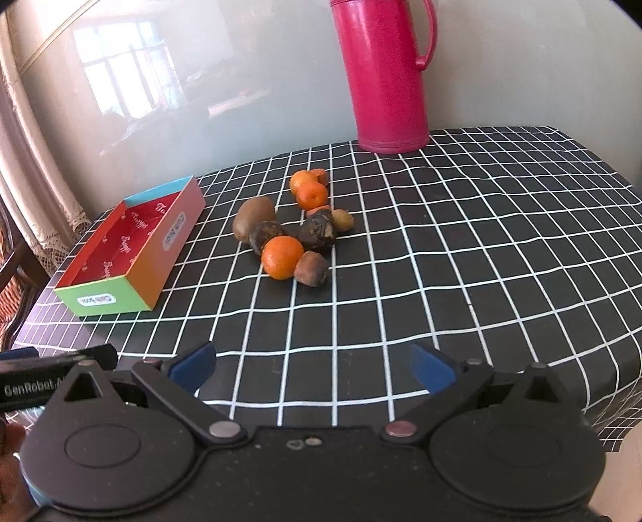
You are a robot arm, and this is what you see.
Question: If this photo were printed on thin paper, held up to a light and viewed from the back, on which side would the box @ column 112, row 259 be: right or left?
Answer: right

Question: Swinging the camera right or left would put the box @ column 112, row 259 closer to the centre of view. Which is it?
Answer: left

Question: Suppose the image is rotated 180 degrees. Which of the small brown fruit @ column 311, row 272 or the tall pink thermos jug would end up nearer the bottom edge?
Answer: the tall pink thermos jug

Question: If the photo were read like a map with north at the top, which of the small brown fruit @ column 311, row 272 or the tall pink thermos jug would be further north?
Answer: the tall pink thermos jug

